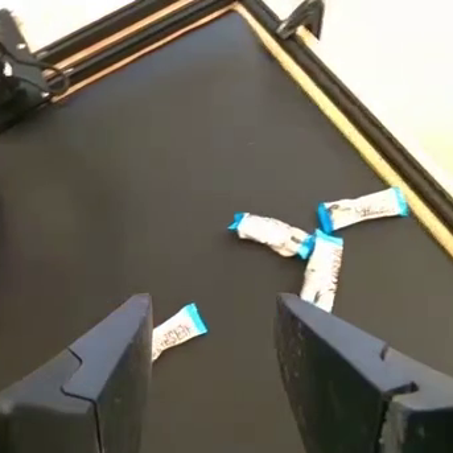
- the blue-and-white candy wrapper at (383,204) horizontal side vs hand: right
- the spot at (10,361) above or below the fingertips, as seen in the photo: below
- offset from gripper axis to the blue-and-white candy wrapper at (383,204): 8.2 inches to the right and 2.8 inches down
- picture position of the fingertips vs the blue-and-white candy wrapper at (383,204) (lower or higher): lower
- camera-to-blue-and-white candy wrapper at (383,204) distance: 18.1 inches
